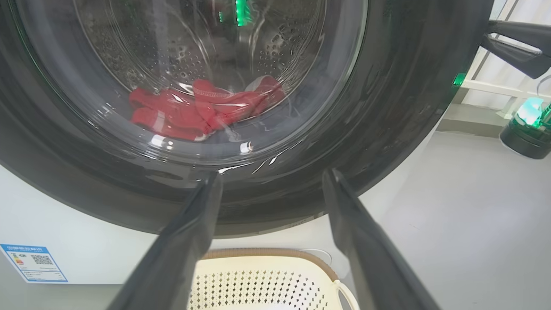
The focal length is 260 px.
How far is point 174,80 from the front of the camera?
33.9cm

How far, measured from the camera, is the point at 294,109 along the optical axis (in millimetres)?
330

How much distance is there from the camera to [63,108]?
252 millimetres

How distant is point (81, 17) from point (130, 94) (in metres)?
0.096

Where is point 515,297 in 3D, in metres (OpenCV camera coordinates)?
(0.551, 0.329, 0.595)

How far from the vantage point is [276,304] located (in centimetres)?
49.1

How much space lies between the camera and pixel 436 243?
0.698 metres

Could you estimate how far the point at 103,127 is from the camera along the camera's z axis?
0.285 metres

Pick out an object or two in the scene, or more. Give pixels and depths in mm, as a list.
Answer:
- cream basket (261, 290): 476 mm
- blue-and-white label (33, 262): 396 mm

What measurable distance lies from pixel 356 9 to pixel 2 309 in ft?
2.298

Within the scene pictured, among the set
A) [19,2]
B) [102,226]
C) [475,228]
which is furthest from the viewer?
[475,228]

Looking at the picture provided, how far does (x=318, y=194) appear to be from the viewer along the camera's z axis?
0.317 m

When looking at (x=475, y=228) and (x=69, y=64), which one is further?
(x=475, y=228)

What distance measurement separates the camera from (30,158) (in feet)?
0.805

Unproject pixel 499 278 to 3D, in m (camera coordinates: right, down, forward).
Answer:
(0.545, 0.301, 0.635)

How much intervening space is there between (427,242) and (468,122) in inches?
38.61

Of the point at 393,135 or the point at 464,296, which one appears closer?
the point at 393,135

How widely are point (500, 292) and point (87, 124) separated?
87.1cm
